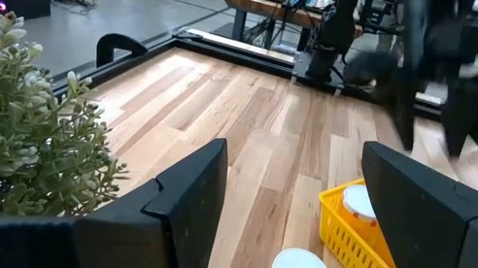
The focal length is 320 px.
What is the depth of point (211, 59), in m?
0.769
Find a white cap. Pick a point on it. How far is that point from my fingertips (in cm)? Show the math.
Where the fingertips would meet: at (300, 157), depth ≈ 11.0 cm
White cap: at (298, 259), depth ≈ 24.1 cm
Ahead = object depth − fingertip depth = 24.1 − 11.0 = 13.1 cm
Right of the fingertips ≈ 1.1 cm
Down from the fingertips ≈ 10.2 cm
Straight-line distance = √(ahead² + right² + down²) = √(13.1² + 1.1² + 10.2²) = 16.6 cm
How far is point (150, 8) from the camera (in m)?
4.193
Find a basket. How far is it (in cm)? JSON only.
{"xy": [360, 259], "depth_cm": 29.4}
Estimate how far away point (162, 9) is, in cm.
426.4
